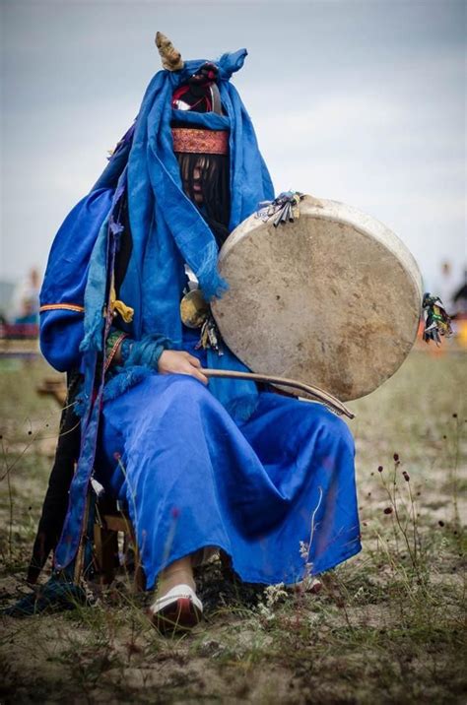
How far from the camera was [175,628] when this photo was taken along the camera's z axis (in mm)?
2486

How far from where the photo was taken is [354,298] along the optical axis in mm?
2996

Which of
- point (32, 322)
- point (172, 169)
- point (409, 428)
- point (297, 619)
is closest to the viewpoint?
point (297, 619)

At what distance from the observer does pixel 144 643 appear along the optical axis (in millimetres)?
2537

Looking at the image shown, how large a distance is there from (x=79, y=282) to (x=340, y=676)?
1752mm

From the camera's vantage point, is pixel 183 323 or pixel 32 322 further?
pixel 32 322

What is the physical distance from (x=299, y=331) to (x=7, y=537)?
6.49 ft

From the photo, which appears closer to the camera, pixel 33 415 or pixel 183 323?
pixel 183 323

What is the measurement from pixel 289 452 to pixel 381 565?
2.85ft

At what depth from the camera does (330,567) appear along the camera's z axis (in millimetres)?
2855

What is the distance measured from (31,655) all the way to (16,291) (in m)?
22.8

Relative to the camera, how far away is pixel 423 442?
21.5 feet

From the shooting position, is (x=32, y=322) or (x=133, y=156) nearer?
(x=133, y=156)

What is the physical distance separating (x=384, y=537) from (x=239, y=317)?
1.60m

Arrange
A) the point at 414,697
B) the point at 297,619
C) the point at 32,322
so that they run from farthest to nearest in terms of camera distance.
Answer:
the point at 32,322, the point at 297,619, the point at 414,697

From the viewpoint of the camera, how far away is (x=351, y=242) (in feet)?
9.57

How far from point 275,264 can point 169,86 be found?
872 mm

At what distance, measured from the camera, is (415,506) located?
14.8 feet

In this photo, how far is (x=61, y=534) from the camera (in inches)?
118

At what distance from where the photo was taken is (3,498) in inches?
191

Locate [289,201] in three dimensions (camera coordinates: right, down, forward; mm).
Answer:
(212, -577, 2934)

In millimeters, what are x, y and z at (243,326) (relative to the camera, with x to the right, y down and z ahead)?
(42, -106, 3119)

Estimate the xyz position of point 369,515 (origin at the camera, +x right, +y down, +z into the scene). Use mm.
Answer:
(780, 932, 4395)
